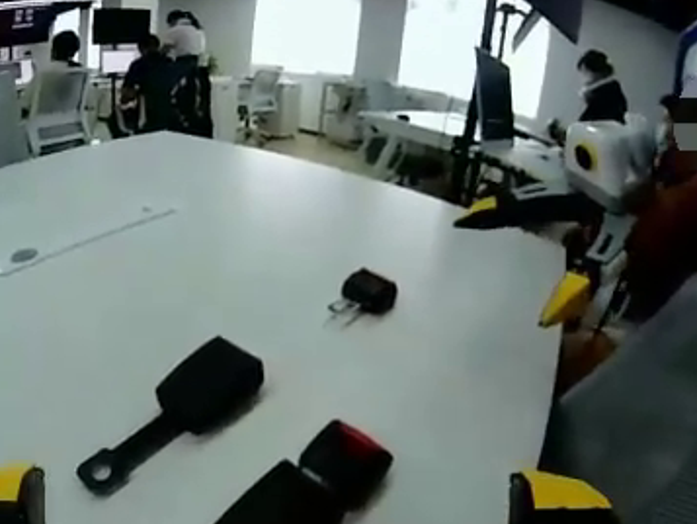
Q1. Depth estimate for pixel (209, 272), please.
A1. Around 17.7 inches.

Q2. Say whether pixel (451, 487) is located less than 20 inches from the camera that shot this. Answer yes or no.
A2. Yes.

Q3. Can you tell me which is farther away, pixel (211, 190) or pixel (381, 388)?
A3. Pixel (211, 190).

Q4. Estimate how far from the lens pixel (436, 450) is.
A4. Around 11.2 inches.

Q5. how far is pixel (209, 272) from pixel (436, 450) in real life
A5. Around 12.1 inches.

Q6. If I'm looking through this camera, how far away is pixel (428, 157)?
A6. Around 109.9 inches.

